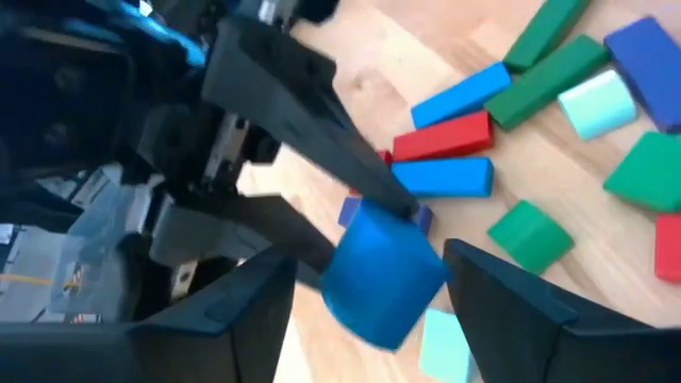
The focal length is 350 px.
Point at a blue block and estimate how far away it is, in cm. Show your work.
Location: (460, 100)
Edge pixels: (415, 125), (508, 74)
Span in pixels = sqrt((508 - 415)^2 + (125 - 74)^2) = 106 px
Physical span: about 7.6 cm
Distance = focal length * physical span / span in pixels = 350 * 7.6 / 106 = 25.1 cm
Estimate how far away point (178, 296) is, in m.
0.164
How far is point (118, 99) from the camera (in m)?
0.121
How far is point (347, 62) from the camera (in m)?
0.395
